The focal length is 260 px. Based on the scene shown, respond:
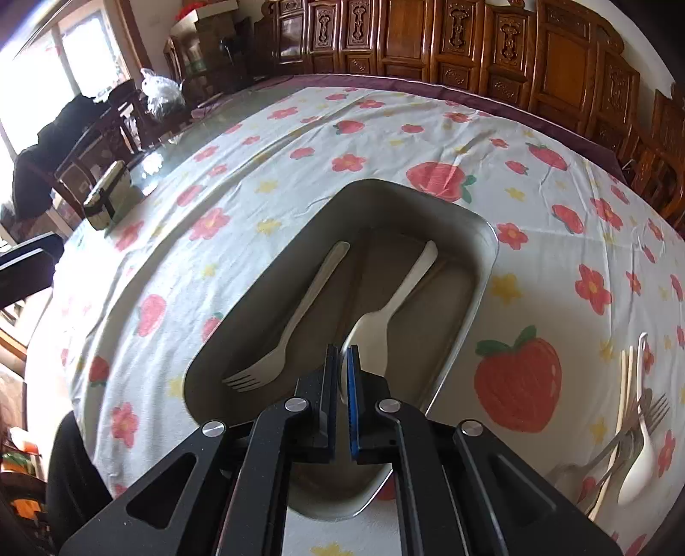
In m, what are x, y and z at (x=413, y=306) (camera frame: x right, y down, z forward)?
(0.055, 0.013, 0.194)

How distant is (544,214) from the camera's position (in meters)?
0.228

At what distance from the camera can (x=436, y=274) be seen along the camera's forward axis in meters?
0.206

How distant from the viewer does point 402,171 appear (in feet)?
0.938

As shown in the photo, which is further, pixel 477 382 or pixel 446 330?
pixel 446 330

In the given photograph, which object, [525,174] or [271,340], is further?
[525,174]

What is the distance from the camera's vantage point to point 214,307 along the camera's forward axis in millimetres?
218

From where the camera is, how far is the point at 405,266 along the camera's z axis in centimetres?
21.3

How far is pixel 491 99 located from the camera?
73.6 cm

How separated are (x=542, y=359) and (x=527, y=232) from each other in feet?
0.442

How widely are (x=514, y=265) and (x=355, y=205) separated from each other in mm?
152

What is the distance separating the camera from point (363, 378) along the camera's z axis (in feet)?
0.322

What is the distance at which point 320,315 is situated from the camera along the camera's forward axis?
0.200 m

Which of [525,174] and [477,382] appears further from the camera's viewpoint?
[525,174]

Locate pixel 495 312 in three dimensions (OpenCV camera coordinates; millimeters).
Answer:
(121, 18, 182)

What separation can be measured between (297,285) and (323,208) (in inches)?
2.36

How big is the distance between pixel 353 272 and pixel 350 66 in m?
1.349

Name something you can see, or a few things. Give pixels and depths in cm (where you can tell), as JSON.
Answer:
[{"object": "metal fork", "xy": [291, 327], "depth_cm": 18.6}, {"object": "tray", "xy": [488, 257]}, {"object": "spoon", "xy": [398, 295]}, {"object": "cloth", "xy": [266, 171], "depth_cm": 32.5}]
